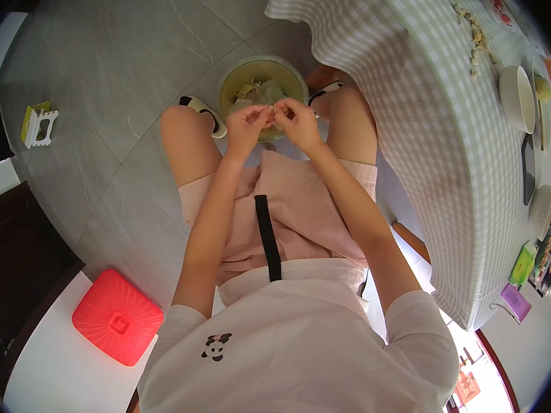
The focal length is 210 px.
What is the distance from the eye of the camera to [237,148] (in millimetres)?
355

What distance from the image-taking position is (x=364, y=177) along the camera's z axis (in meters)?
0.384

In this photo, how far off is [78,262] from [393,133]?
5.890 ft

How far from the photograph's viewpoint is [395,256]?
0.992ft

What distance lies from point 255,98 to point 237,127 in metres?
0.439

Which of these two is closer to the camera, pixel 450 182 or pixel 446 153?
pixel 446 153

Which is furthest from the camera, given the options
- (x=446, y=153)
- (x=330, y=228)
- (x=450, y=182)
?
(x=330, y=228)

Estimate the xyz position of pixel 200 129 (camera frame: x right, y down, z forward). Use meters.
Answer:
(-0.152, -0.159, 0.397)

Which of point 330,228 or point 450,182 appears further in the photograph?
point 330,228

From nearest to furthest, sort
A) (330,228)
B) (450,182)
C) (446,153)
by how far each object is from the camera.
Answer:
(446,153) < (450,182) < (330,228)

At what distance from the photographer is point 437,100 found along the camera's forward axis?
176 mm

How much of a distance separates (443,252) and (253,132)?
0.550 m

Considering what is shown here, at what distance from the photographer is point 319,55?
301 millimetres

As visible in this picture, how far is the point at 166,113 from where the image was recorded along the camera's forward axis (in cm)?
35.5

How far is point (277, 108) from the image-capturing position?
0.363 meters

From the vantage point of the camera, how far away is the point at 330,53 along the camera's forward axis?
27.7 centimetres

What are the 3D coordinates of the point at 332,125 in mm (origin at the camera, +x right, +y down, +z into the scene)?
(125, -177, 426)

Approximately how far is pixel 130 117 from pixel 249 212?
81.3 centimetres

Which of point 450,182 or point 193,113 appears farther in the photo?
point 193,113

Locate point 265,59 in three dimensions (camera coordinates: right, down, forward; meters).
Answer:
(-0.023, -0.421, 0.498)

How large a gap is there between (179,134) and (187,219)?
17.8cm

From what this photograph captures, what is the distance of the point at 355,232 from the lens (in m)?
0.364

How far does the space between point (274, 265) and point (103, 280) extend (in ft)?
3.857
